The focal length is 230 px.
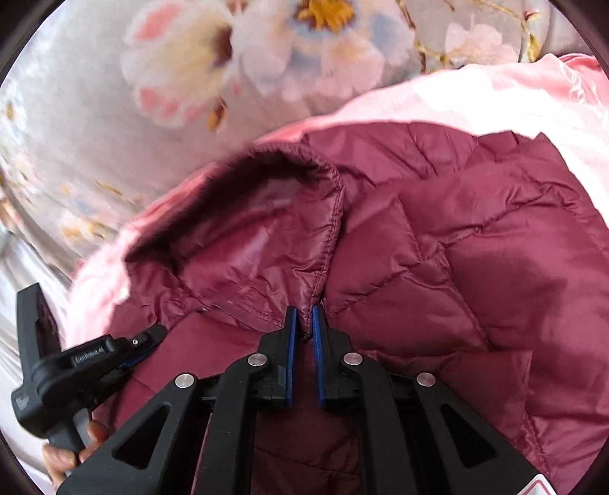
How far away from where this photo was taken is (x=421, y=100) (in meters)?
0.202

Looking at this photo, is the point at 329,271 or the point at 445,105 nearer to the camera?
the point at 329,271

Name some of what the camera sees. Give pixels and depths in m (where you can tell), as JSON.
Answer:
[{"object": "pink cloth", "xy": [495, 95]}, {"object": "grey floral sheet", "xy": [114, 133]}, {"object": "maroon quilted jacket", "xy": [457, 248], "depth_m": 0.084}]

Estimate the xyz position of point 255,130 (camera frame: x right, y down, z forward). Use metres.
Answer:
(-0.071, -0.175, 0.292)

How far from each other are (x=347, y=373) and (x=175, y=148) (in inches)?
14.31

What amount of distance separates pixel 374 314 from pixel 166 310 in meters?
0.185

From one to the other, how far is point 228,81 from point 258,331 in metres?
0.274

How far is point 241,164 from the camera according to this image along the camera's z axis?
0.159 meters

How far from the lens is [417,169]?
12.7cm

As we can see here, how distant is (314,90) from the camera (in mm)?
250

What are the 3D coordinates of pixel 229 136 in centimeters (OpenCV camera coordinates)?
(-10.9, -17.0, 29.1)

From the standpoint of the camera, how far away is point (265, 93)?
24.1 cm

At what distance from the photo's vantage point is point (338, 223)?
0.421 feet

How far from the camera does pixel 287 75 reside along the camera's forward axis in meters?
0.224

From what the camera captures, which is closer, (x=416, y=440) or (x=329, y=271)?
(x=416, y=440)

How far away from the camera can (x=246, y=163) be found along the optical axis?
159 millimetres

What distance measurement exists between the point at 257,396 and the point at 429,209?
0.105 m

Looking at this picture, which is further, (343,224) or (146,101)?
(146,101)
